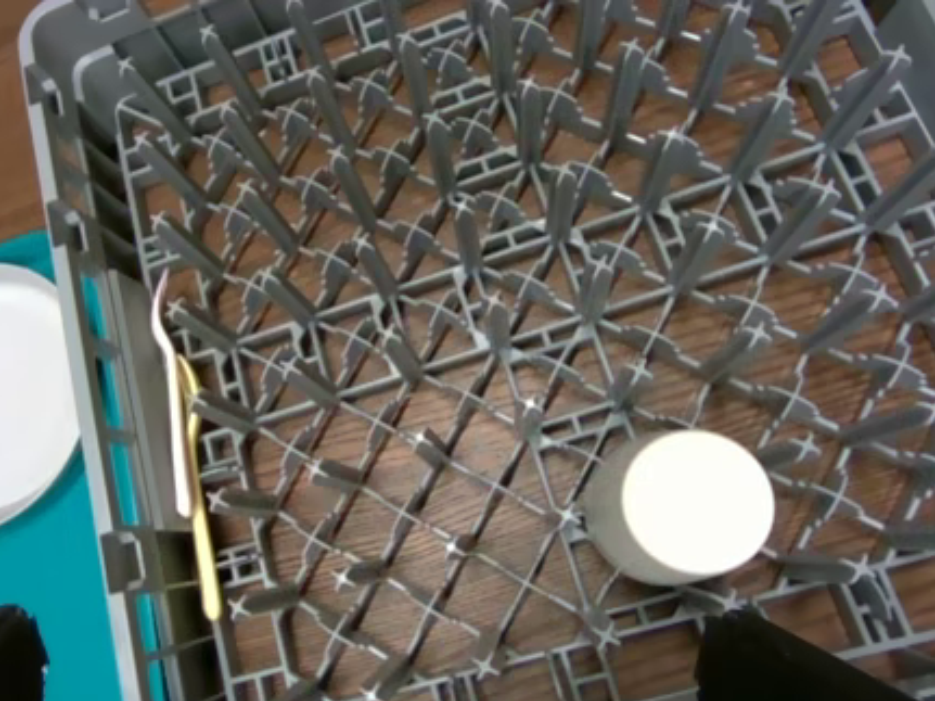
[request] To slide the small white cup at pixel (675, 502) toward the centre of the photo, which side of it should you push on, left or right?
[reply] right
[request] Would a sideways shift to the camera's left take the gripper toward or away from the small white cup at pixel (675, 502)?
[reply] away from
